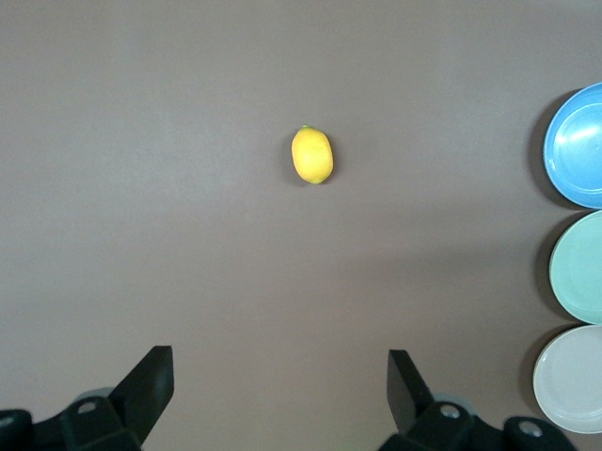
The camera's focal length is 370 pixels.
Relative to the camera, the mint-green plate seen at (581, 267) sits at a depth of 0.609 meters.
The depth at the yellow lemon seen at (312, 156) is 0.553 meters.
The beige-pink plate seen at (568, 380) appears at a camera distance of 0.636 meters.
The estimated depth of pixel (189, 383) from the camera is 0.659 meters.
The depth at the blue plate seen at (579, 145) is 0.587 meters.
